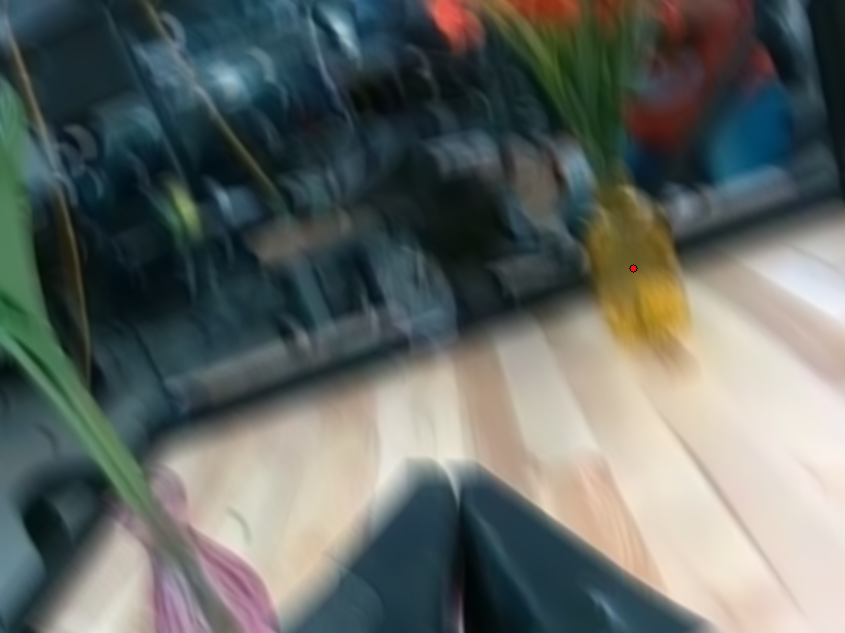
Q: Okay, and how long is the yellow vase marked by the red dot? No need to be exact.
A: I make the yellow vase marked by the red dot about 0.13m.
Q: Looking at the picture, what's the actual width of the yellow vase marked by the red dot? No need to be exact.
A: Roughly 0.06m.
